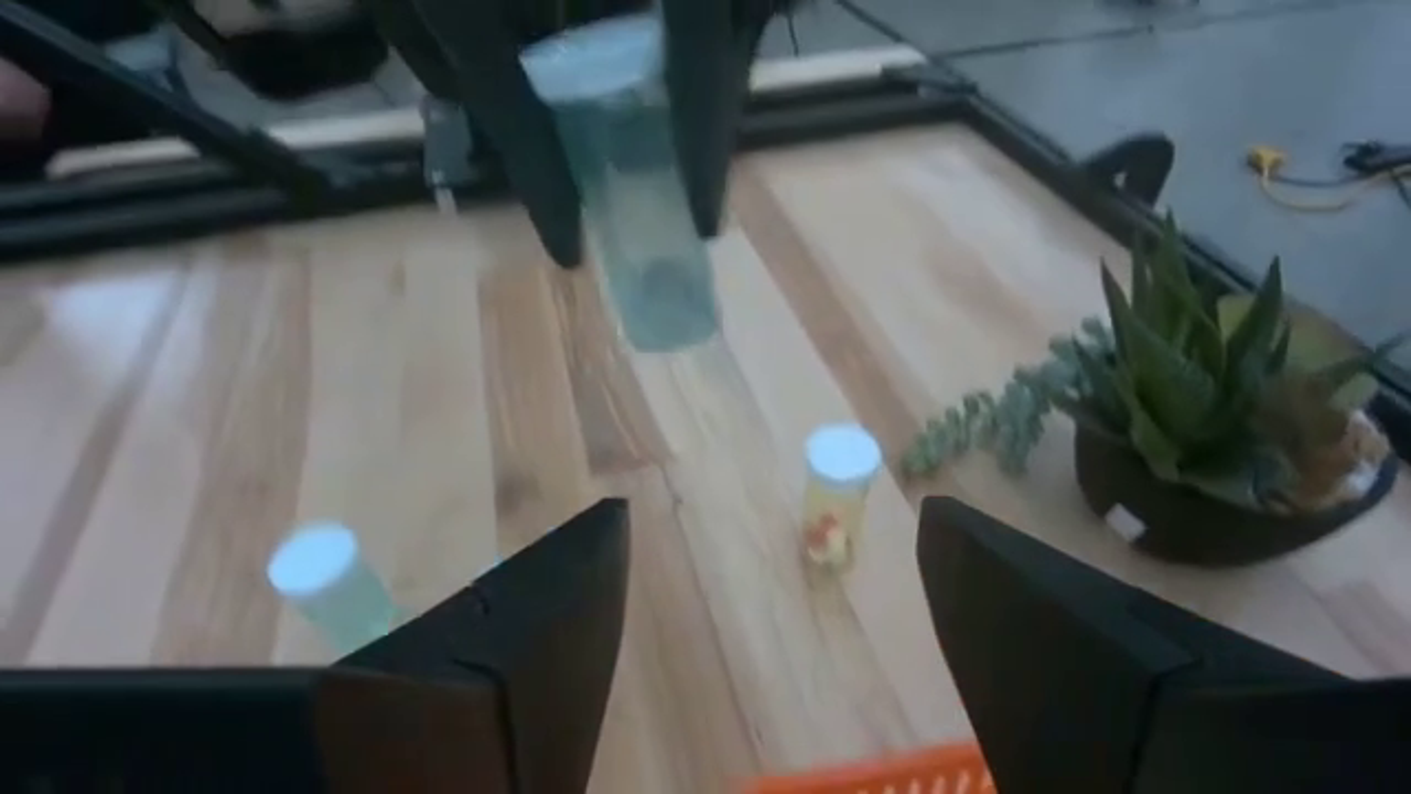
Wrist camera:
Set the gripper width for the bottle at (845, 453): how wide is it?
(A) 22 millimetres
(B) 45 millimetres
(C) 95 millimetres
(D) 10 millimetres
A
Please report the distance between the lens and the green plant at (1222, 384).
(A) 109 millimetres
(B) 230 millimetres
(C) 488 millimetres
(D) 1035 millimetres
B
I want to know how far the bottle at (845, 453) is from the camera.
(A) 66 millimetres
(B) 130 millimetres
(C) 254 millimetres
C
